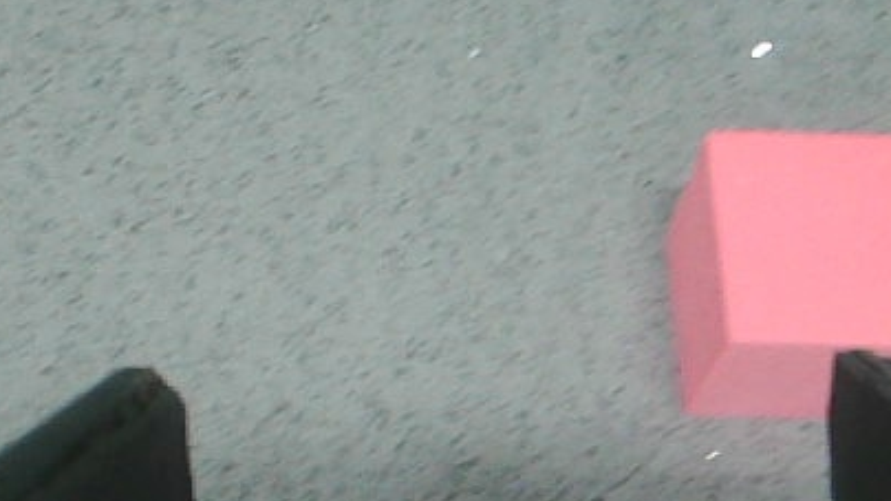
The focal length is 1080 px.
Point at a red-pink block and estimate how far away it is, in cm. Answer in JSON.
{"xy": [808, 239], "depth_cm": 28.0}
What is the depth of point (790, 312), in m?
0.270
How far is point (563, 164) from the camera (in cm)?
35.9
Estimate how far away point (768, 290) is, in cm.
27.2
